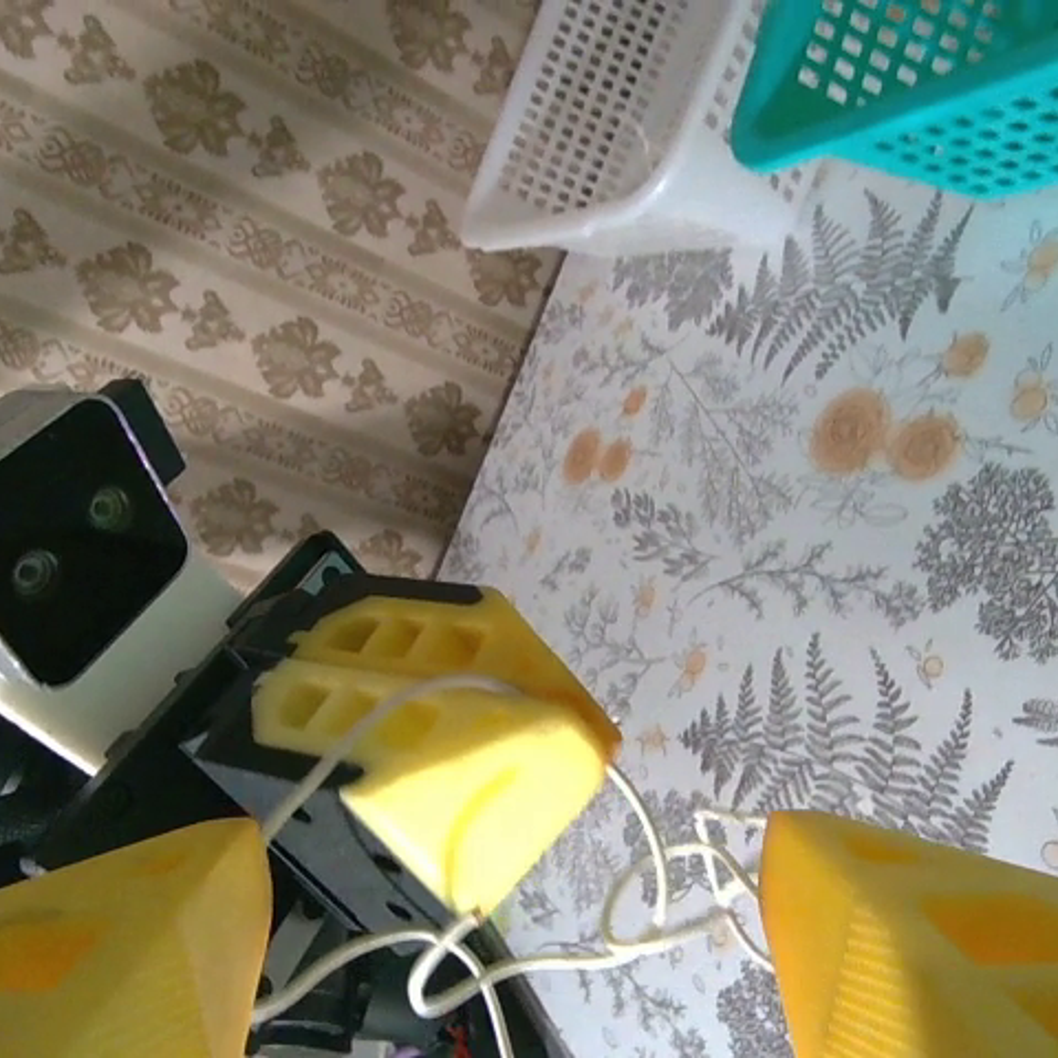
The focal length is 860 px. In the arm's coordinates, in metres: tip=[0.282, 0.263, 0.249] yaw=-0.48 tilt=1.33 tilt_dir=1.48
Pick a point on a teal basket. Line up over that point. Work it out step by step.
Teal basket: pixel (970, 98)
Spot straight below the gripper: right of the image
Offset right in the image: about 0.060 m, after correcting for the viewing angle (in raw pixels, the point is left of the landing spot)
Offset up in the image: about 0.215 m
Image right, in the arm's axes = (cos(yaw), sin(yaw)) = (cos(-0.48), sin(-0.48)) = (0.887, -0.462)
Image up, in the arm's axes = (-sin(yaw), cos(yaw)) = (0.462, 0.887)
Move = offset right * image right + offset up * image up = 0.060 * (0.887, -0.462) + 0.215 * (0.462, 0.887) = (0.153, 0.163) m
New position = tip + move = (0.282, 0.263) + (0.153, 0.163) = (0.435, 0.426) m
Length of the move = sqrt(0.153^2 + 0.163^2) = 0.224 m
Lined up already (within 0.02 m)? 0.224 >= 0.02, so no
